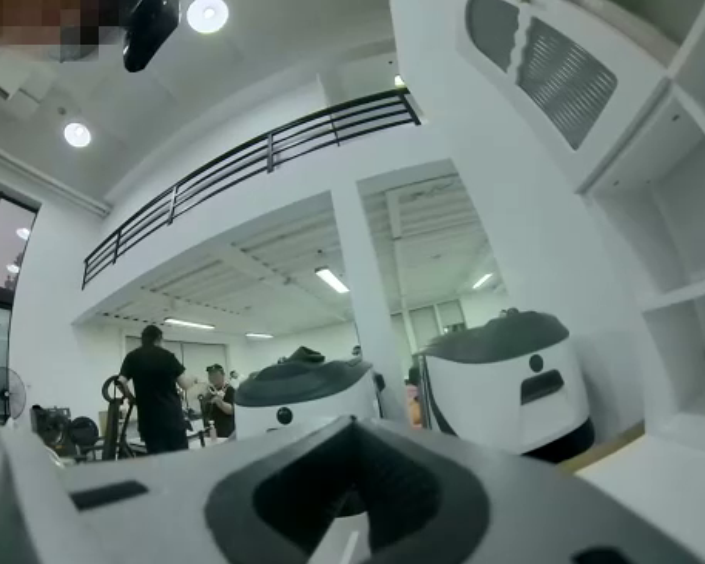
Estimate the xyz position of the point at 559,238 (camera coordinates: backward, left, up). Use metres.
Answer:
(-0.723, -0.798, 0.191)

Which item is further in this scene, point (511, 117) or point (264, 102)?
point (264, 102)

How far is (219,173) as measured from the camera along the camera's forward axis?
2431 mm

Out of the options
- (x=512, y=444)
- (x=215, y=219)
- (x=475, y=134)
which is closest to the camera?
(x=512, y=444)

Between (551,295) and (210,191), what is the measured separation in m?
3.118

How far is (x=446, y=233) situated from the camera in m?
3.224

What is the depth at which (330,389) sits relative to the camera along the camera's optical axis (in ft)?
2.163

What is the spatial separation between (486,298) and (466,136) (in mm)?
5042

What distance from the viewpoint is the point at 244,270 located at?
2.753m

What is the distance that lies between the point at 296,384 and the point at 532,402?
0.712m

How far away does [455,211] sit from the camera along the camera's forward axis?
9.033 feet

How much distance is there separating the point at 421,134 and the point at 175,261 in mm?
2633

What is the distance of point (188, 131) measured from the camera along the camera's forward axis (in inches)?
116.43

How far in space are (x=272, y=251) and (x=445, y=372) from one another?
2663 mm

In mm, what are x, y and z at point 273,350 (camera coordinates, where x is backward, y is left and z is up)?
(-5862, 2108, -1800)

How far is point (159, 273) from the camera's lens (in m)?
2.233

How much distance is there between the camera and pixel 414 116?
206.0cm

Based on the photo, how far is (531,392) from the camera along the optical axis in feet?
1.703

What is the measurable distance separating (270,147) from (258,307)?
10.038ft

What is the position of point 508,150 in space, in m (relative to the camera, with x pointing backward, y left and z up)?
(-0.896, -0.712, 0.631)

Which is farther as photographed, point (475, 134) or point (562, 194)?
point (475, 134)

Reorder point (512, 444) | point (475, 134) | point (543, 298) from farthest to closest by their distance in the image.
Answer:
point (475, 134) → point (543, 298) → point (512, 444)

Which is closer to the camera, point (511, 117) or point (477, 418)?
point (477, 418)
